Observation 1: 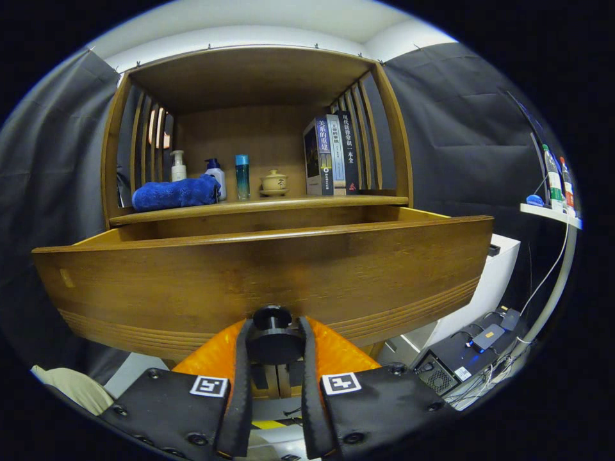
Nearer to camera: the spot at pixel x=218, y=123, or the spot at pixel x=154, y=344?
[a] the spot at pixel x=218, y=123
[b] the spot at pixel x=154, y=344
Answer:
b
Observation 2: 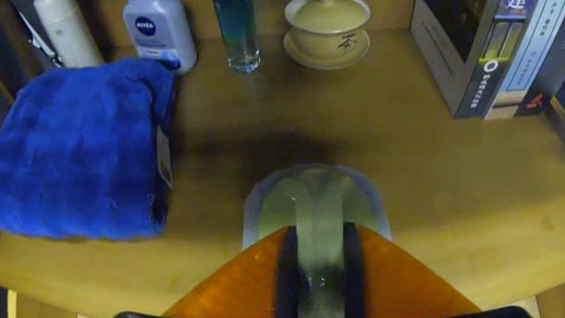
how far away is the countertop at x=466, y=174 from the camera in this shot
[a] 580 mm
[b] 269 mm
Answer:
b
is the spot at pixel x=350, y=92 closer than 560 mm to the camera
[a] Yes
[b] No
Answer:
a
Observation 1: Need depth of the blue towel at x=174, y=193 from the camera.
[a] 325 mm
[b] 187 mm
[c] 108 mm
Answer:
a
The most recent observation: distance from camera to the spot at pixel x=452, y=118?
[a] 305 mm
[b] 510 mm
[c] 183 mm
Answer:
a
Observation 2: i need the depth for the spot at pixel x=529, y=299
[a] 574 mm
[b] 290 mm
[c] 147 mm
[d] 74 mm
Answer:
b
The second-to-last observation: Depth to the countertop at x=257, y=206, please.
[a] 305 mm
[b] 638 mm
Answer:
a
